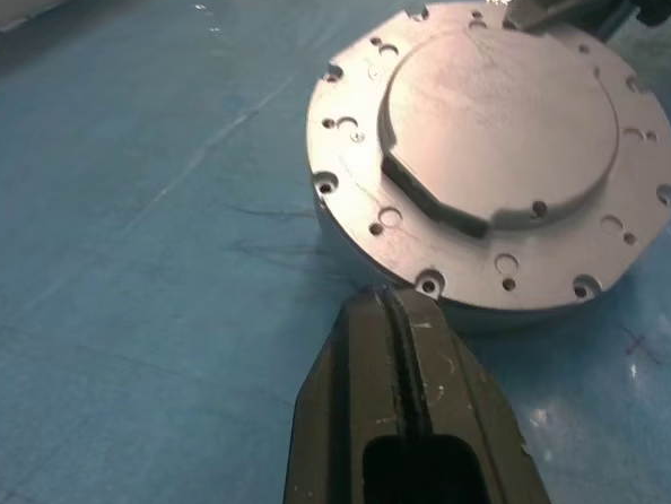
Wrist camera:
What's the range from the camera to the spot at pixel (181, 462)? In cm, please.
10.8 cm
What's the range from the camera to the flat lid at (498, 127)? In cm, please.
11.3 cm
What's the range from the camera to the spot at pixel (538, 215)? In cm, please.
10.5 cm
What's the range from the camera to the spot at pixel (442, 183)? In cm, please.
10.6 cm
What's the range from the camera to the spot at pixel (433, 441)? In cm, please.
5.8 cm
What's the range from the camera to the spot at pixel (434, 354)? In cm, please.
6.8 cm
